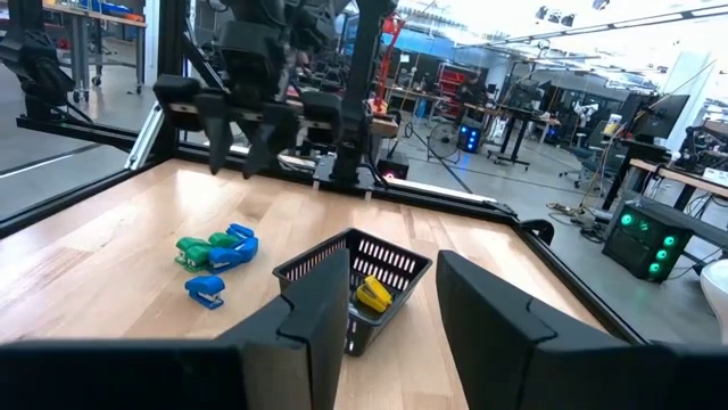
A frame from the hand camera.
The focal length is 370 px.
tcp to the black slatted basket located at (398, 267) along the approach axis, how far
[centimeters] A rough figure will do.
30 cm
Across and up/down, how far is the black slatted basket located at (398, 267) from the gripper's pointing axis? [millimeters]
right by 33 mm, then down by 172 mm
